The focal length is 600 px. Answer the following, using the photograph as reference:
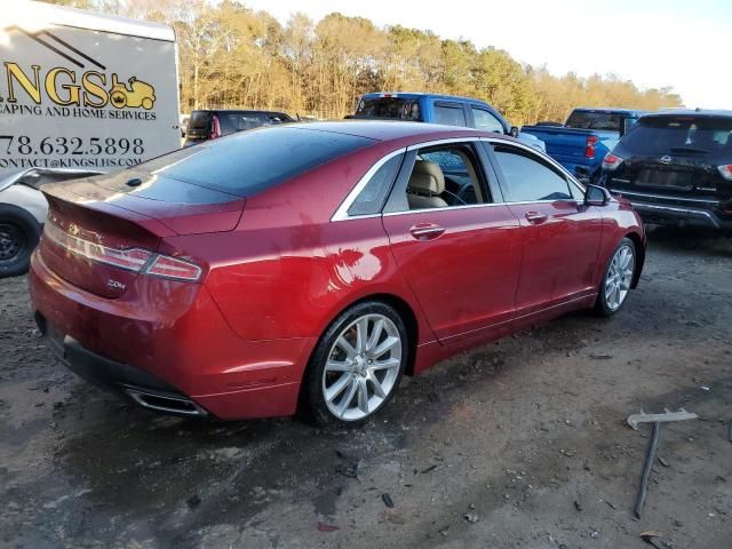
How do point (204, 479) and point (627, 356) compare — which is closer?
point (204, 479)

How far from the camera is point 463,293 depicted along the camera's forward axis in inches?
138

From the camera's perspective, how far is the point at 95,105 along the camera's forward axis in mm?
7832

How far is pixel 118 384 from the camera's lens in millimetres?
2578

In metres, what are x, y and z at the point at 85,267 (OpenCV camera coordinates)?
(-1.24, -0.03, 2.65)

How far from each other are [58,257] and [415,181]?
6.22ft

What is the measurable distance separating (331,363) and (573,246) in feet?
7.41

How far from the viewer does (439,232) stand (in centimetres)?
330

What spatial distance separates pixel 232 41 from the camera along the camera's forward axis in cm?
3553

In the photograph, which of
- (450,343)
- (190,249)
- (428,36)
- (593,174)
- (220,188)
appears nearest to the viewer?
(190,249)

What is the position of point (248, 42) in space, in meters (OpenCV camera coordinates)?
(-7.29, -14.41, 37.34)

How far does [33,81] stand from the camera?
726 centimetres

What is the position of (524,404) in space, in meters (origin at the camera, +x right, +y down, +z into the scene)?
(0.94, 0.77, 3.57)

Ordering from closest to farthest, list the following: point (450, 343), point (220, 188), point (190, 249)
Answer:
1. point (190, 249)
2. point (220, 188)
3. point (450, 343)

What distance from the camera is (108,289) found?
2547 mm

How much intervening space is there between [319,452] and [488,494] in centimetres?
83

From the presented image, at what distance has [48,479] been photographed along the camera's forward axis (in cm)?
261

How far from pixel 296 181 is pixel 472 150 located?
1.37 metres

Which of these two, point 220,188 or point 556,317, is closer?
point 220,188

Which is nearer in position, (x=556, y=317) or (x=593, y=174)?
(x=556, y=317)

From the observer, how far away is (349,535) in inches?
94.0

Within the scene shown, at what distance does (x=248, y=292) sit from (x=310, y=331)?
0.37 meters

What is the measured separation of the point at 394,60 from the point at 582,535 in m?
45.1
